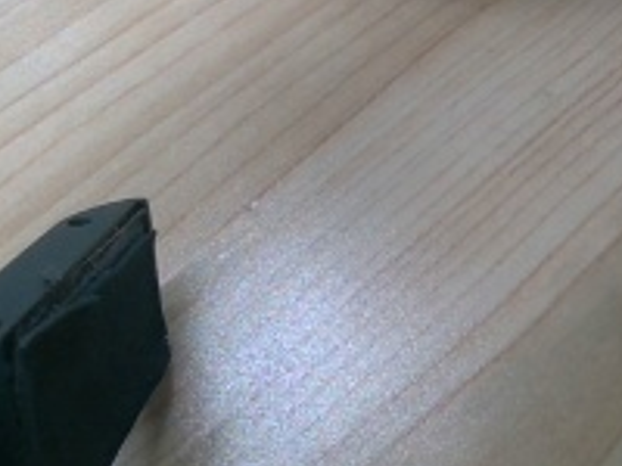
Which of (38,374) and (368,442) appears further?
(368,442)

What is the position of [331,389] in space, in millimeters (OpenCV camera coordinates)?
(3, 23, 100)

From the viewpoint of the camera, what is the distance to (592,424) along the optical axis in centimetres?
9.5

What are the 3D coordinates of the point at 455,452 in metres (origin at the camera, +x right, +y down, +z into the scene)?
(0.021, 0.032, 0.095)

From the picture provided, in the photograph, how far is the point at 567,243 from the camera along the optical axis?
4.23 inches

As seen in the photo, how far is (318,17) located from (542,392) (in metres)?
0.081

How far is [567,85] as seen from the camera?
121 millimetres

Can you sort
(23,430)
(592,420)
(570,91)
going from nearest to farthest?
1. (23,430)
2. (592,420)
3. (570,91)

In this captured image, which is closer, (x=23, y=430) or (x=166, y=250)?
(x=23, y=430)

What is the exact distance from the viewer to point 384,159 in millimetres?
117

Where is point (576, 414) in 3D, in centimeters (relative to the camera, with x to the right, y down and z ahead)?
(3.9, 2.7, 9.5)

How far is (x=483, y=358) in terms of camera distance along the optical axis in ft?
0.329

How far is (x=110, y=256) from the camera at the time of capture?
8.3cm

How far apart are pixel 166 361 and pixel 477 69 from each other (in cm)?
7.5

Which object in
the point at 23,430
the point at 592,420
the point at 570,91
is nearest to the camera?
the point at 23,430

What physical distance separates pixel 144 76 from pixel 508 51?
6.8 centimetres

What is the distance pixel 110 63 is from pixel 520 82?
0.249 feet

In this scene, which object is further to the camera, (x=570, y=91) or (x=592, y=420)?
(x=570, y=91)

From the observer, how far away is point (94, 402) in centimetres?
7.8

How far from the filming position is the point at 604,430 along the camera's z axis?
0.094 metres

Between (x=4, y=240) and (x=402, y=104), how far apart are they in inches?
2.79

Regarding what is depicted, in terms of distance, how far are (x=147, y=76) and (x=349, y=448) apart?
0.250ft

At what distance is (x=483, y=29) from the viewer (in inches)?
5.04
